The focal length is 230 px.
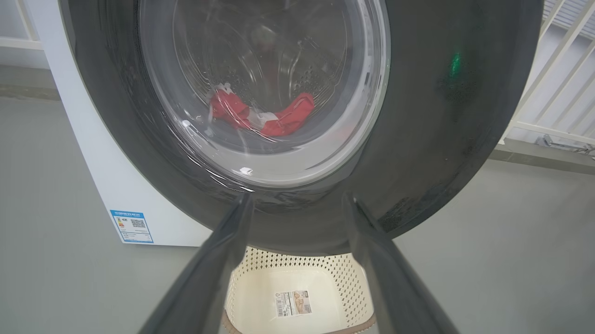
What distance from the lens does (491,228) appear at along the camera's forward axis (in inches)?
31.18

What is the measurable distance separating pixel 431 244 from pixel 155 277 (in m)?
0.773

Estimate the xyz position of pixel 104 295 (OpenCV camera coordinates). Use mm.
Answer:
(-402, 280, 450)

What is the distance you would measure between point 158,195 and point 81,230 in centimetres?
32.3

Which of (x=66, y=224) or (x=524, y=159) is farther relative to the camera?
(x=524, y=159)

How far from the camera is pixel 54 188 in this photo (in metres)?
0.652

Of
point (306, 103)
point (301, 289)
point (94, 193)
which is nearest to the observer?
point (306, 103)

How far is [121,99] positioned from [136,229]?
347mm

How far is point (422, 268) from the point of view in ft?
2.026

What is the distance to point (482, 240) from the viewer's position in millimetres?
740

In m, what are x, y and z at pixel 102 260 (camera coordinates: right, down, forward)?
(-0.456, 0.232, 0.509)

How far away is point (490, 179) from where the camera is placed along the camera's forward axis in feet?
3.402

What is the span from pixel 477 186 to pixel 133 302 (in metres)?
1.282

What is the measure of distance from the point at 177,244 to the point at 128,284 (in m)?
0.122

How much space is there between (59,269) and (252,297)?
44.0 cm

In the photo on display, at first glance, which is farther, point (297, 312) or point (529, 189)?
point (529, 189)

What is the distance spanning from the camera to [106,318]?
419mm

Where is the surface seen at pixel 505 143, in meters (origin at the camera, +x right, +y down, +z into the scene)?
(1.146, -0.109, 1.189)

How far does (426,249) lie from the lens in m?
0.678

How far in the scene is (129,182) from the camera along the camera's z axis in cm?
42.1

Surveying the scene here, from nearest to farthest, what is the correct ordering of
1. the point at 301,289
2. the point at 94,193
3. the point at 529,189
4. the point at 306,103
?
the point at 306,103, the point at 301,289, the point at 94,193, the point at 529,189

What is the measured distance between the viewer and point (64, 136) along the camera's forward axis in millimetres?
849
